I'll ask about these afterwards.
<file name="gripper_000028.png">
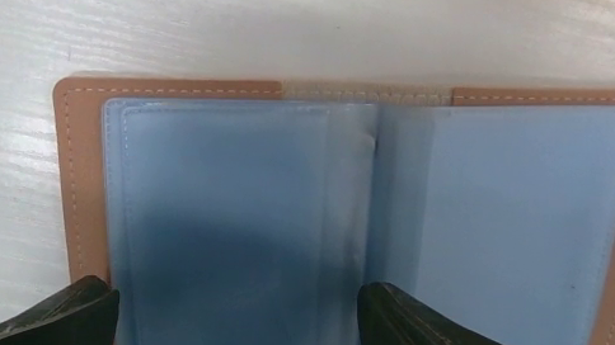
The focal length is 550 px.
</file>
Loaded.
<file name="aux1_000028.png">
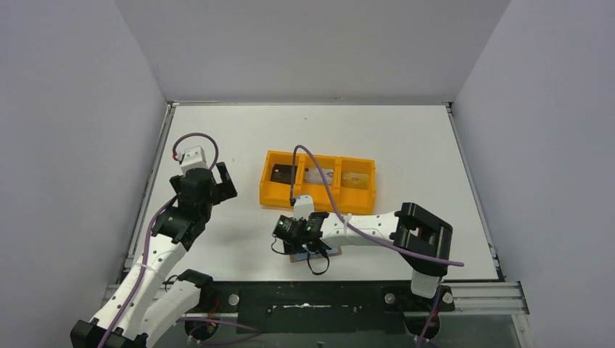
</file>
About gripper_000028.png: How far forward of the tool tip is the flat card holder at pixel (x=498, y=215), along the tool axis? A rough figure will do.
Roughly 2 cm.
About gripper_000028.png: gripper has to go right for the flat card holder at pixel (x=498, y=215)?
Yes.
